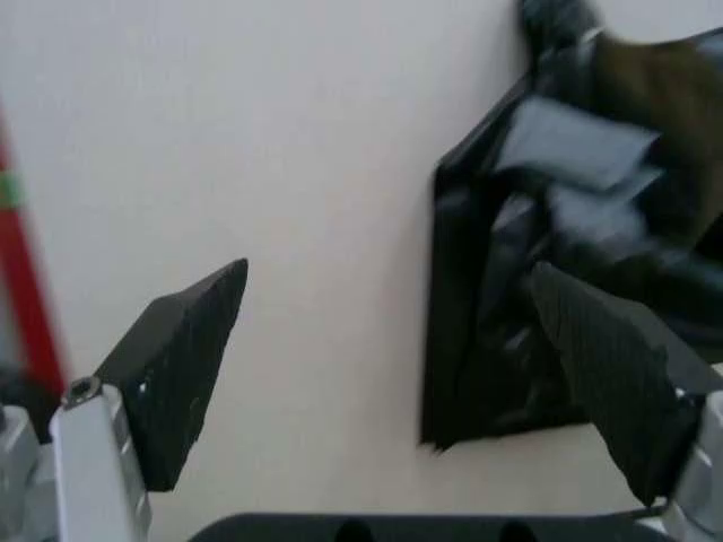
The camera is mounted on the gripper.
1. depth of point (489,73)
I need it in inches.
about 16.5 inches
2. Guess how far point (597,448) is from the lens. I need it in inches.
about 21.8 inches
3. Can you tell how far point (472,195) is from the camera (inches)?
about 14.8 inches
4. Looking at this photo, what's the depth of point (85,253) (inches)?
about 17.0 inches
5. what depth is point (607,40) at
I need it in inches.
about 14.4 inches
6. Find the depth of point (144,247). I need it in inches.
about 17.1 inches
7. Compute the norm of the vector from point (85,253) to point (607,40). I need it in inches.
about 23.6 inches
